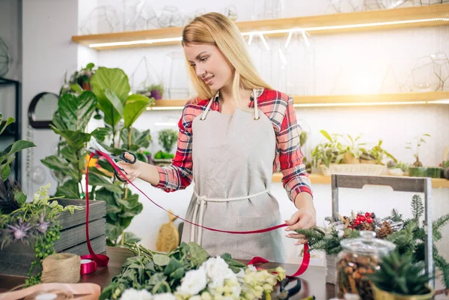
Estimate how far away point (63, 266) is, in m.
0.81
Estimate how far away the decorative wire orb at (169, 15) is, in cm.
311.5
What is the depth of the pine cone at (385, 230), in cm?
78.1
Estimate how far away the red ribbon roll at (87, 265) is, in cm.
92.9
